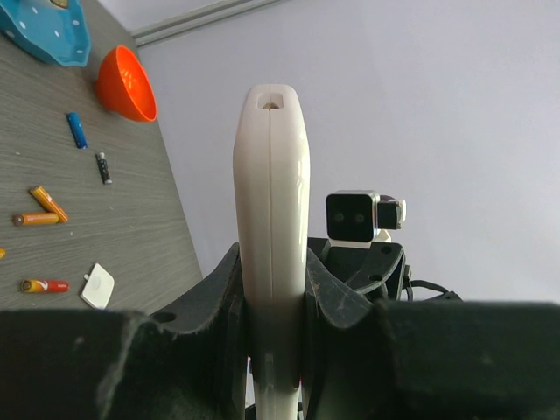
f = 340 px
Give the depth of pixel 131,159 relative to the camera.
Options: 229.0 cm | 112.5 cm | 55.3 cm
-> 55.3 cm
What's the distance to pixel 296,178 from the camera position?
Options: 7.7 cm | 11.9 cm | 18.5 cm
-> 7.7 cm
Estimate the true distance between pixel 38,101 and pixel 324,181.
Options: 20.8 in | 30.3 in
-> 20.8 in
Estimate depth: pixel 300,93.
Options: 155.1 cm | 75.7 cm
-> 75.7 cm
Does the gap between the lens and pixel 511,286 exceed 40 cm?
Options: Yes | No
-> Yes
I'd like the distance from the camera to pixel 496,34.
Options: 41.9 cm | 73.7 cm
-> 73.7 cm
